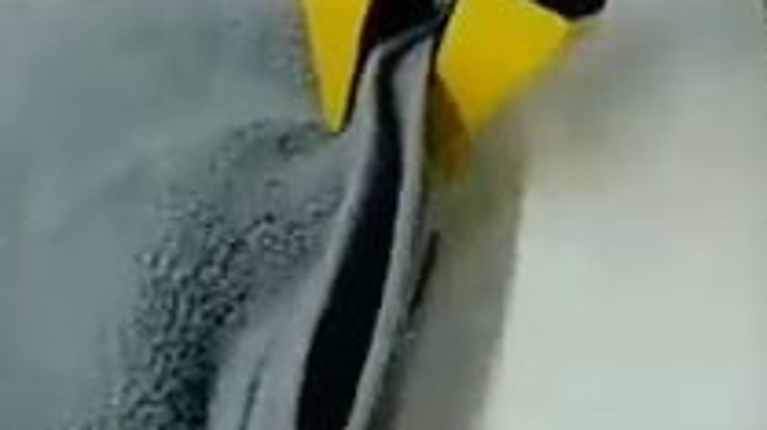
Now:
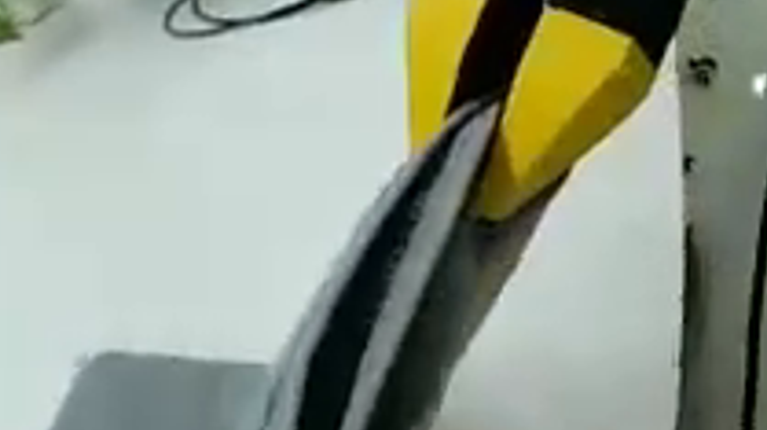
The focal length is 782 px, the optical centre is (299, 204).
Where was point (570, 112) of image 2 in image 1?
moved
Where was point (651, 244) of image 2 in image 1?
out of view
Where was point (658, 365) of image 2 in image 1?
out of view
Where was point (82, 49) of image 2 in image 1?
out of view
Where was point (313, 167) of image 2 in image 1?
out of view
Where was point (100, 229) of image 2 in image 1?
out of view
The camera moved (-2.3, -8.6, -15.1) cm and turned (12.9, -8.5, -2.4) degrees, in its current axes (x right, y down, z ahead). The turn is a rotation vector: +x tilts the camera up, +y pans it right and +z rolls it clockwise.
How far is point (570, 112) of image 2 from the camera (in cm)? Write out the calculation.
In image 1: it moved, so can't triangulate
Depth: about 14.8 cm
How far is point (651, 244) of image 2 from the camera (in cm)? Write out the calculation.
In image 1: out of view, so can't triangulate
Depth: about 37.4 cm
